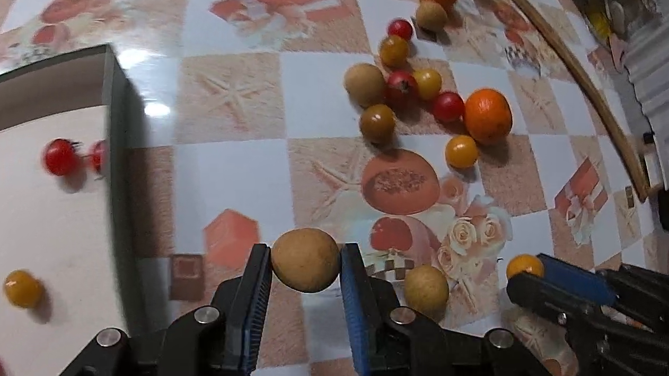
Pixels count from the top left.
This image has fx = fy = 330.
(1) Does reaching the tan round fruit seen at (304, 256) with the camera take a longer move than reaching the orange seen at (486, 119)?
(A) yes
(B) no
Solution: (B)
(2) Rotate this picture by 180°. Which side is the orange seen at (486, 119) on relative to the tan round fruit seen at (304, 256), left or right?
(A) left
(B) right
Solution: (A)
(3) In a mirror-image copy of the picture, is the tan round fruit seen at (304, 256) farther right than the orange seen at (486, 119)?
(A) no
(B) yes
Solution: (B)
